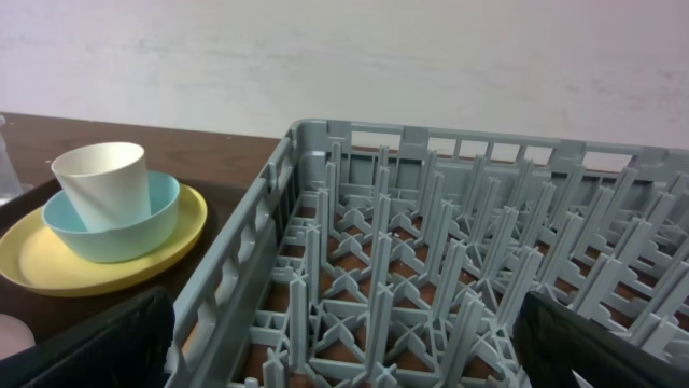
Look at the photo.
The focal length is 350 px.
The cup at column 101, row 184 lies roughly 30.1 centimeters from the fingertips.
